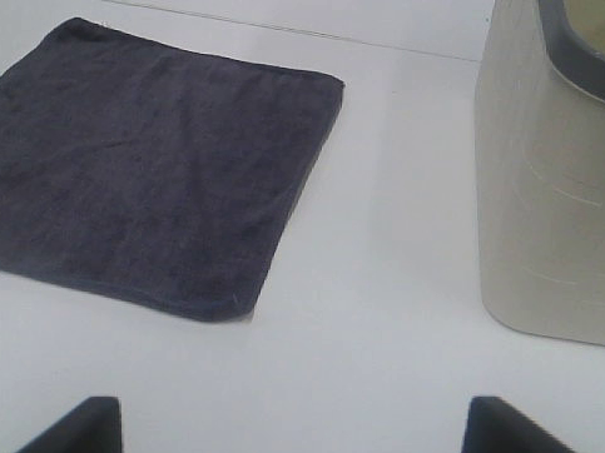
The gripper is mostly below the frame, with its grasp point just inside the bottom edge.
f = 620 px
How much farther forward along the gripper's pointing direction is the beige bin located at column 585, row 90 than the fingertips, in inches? 8.2 in
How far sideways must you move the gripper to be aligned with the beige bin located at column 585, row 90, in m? Right 0.144 m
